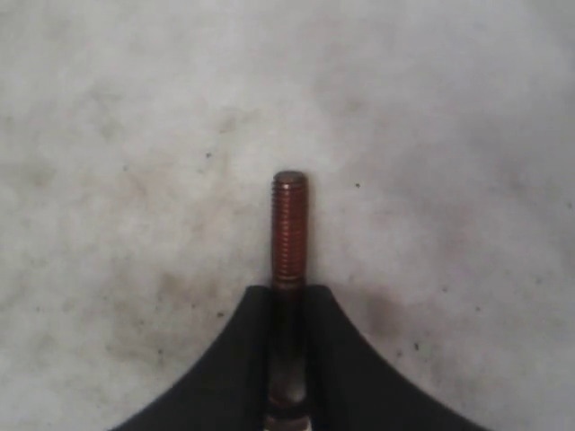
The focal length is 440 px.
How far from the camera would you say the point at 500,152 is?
0.369ft

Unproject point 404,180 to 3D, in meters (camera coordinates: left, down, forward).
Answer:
(-0.031, -0.004, 0.116)

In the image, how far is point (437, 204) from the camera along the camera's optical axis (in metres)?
0.118

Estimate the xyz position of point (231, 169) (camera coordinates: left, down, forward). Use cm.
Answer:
(1.5, -0.7, 11.8)

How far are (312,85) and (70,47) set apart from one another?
61mm

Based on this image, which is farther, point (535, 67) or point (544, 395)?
point (544, 395)

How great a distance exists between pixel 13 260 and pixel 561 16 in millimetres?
159

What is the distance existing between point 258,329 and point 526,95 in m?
0.084

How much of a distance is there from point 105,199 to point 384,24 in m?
0.086

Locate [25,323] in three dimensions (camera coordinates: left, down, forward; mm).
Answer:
(81, 40, 137)

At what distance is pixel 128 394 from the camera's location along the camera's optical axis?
0.143 metres

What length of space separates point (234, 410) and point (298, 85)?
0.248 ft

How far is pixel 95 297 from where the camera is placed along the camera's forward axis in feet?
0.436

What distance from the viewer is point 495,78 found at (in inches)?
4.21

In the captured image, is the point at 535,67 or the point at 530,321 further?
the point at 530,321

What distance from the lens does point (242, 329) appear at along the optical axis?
9.1 centimetres

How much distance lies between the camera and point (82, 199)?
0.124 metres

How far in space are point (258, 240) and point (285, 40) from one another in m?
0.053

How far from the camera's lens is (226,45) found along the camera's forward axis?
10.9cm

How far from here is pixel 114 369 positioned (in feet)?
0.461

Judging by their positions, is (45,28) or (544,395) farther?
(544,395)
